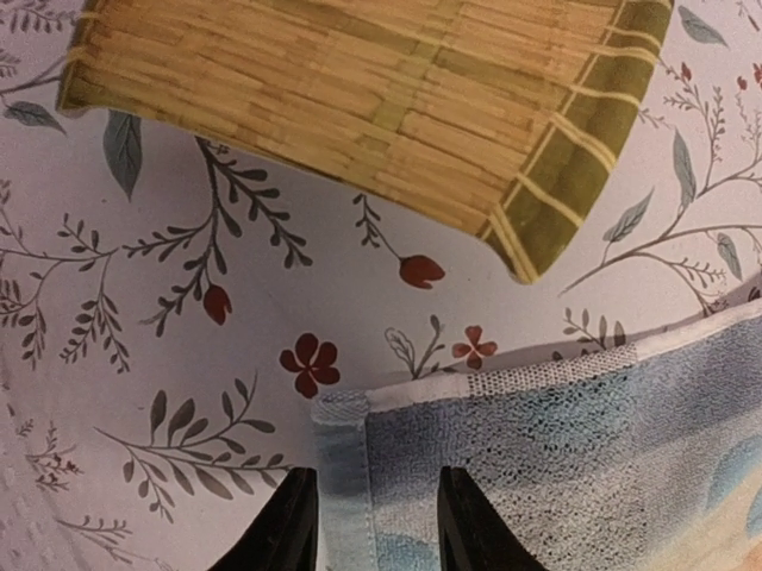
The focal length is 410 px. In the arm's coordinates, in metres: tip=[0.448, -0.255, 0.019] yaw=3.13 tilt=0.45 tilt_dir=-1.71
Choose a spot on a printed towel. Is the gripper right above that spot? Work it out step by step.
Printed towel: pixel (617, 458)
Spot straight below the gripper: (376, 462)
Error right in the picture ≈ 0.079 m
Error up in the picture ≈ -0.008 m
Picture right, in the arm's axes = (cos(yaw), sin(yaw)) = (cos(3.13), sin(3.13)) = (-1.000, 0.012)
Picture up, in the arm's axes = (-sin(yaw), cos(yaw)) = (-0.012, -1.000)
Move = error right × picture right + error up × picture up = 0.079 × (-1.000, 0.012) + (-0.008) × (-0.012, -1.000) = (-0.079, 0.009) m
Target = tip + move = (0.448, -0.255) + (-0.079, 0.009) = (0.369, -0.246) m
Length of the move = √((-0.079)² + 0.009²) = 0.080 m
Lined up (within 0.02 m)? 0.080 ≥ 0.02, so no
